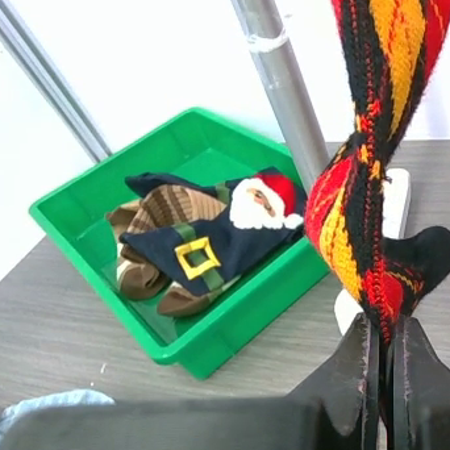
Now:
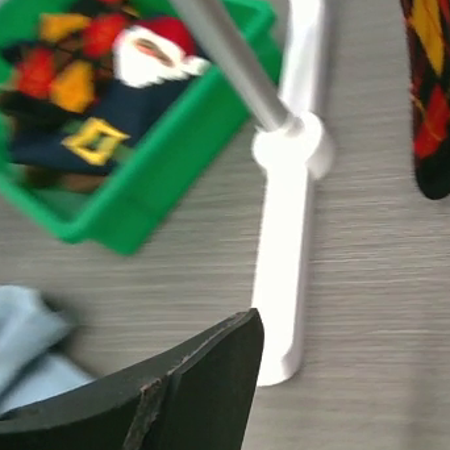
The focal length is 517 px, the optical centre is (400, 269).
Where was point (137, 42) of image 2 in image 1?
[250, 190]
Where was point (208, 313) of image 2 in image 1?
out of view
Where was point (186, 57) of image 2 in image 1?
[286, 211]
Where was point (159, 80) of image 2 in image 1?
[260, 227]
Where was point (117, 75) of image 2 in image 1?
[228, 214]
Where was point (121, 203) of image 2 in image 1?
[211, 334]
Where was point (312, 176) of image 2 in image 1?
hidden
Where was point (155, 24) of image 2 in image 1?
[269, 178]
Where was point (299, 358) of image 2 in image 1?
out of view
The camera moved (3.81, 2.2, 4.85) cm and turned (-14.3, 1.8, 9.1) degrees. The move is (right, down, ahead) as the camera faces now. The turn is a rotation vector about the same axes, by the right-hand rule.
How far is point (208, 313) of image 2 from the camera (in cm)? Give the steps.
Same point in image 1: out of view, so can't triangulate
Depth ≈ 37.0 cm
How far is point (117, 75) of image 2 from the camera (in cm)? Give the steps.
Same point in image 1: (228, 214)
Lens distortion: small
Without the rotation = (228, 214) rotated by (14.3, -1.8, -9.1) degrees = (182, 108)
Disparity in x = 182 - 117 = 65 px
Pixels from centre = 182 - 400 = -218 px
Depth = (focal length * move right - pixels from centre * move ahead) / disparity = (517 * 3.81 - (-218) * 4.85) / 65 = (1969.77 - (-1057.3)) / 65 = 3027.07 / 65 = 46.6 cm
